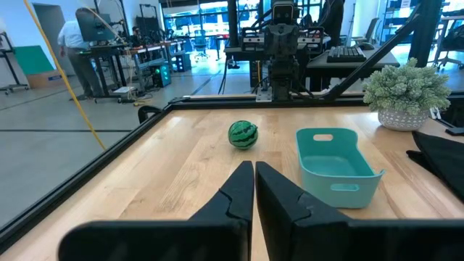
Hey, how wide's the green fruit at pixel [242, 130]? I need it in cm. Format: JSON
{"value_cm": 5.8}

